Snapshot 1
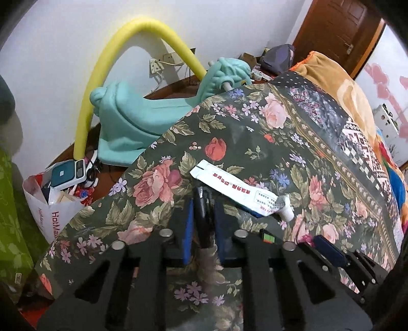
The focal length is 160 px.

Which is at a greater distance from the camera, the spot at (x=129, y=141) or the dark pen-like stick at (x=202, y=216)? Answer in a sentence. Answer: Looking at the spot at (x=129, y=141) and the dark pen-like stick at (x=202, y=216), the one further back is the spot at (x=129, y=141).
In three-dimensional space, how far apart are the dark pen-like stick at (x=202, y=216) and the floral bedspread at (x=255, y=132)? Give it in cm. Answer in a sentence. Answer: The distance separating the dark pen-like stick at (x=202, y=216) and the floral bedspread at (x=255, y=132) is roughly 13.2 cm.
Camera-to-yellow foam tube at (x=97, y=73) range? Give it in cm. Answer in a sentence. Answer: From where the picture was taken, the yellow foam tube at (x=97, y=73) is about 41.2 cm away.
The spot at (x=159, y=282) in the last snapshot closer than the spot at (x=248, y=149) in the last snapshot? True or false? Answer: True
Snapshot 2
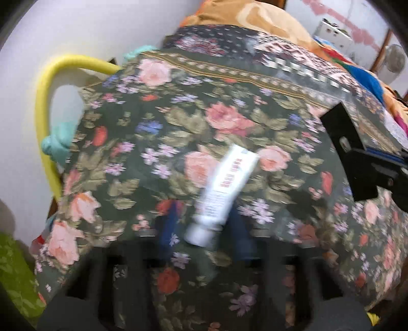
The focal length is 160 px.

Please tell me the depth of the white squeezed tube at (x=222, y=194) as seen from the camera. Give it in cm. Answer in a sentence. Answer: In camera coordinates, the white squeezed tube at (x=222, y=194) has a depth of 12.3 cm.
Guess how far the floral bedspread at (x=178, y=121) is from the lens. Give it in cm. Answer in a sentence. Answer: Seen from the camera, the floral bedspread at (x=178, y=121) lies at a depth of 14.9 cm.
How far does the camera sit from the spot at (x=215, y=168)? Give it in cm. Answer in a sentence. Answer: The camera sees the spot at (x=215, y=168) at a depth of 14.5 cm.
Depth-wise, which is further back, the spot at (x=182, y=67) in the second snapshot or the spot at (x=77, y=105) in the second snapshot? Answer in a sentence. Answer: Of the spot at (x=182, y=67) in the second snapshot and the spot at (x=77, y=105) in the second snapshot, the one with the larger depth is the spot at (x=77, y=105) in the second snapshot.
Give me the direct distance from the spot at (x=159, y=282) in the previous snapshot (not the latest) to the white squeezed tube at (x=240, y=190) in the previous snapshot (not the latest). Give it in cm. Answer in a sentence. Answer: Going straight from the spot at (x=159, y=282) in the previous snapshot (not the latest) to the white squeezed tube at (x=240, y=190) in the previous snapshot (not the latest) covers 10.3 cm.
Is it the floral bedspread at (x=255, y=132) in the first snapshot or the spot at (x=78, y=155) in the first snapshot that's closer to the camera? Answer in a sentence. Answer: Checking the floral bedspread at (x=255, y=132) in the first snapshot against the spot at (x=78, y=155) in the first snapshot, the one with less depth is the floral bedspread at (x=255, y=132) in the first snapshot.
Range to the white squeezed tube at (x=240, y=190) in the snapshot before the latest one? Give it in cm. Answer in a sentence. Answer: Measured from the camera, the white squeezed tube at (x=240, y=190) in the snapshot before the latest one is 13.3 cm away.
